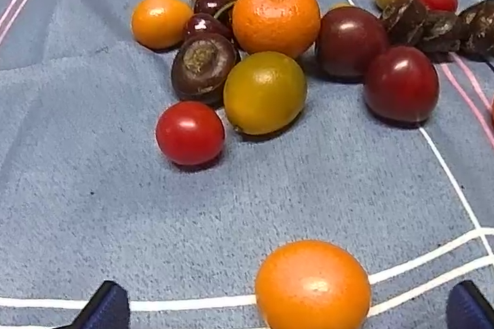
In the photo, the red tomato at pixel <190, 133> appears, relative to the lone orange at pixel <313, 294>, more to the left.
In image terms, the vertical direction the green-yellow fruit at pixel <263, 92> must move to reach the lone orange at pixel <313, 294> is down.
the lone orange at pixel <313, 294> is the destination; in depth from the camera, the green-yellow fruit at pixel <263, 92> goes closer
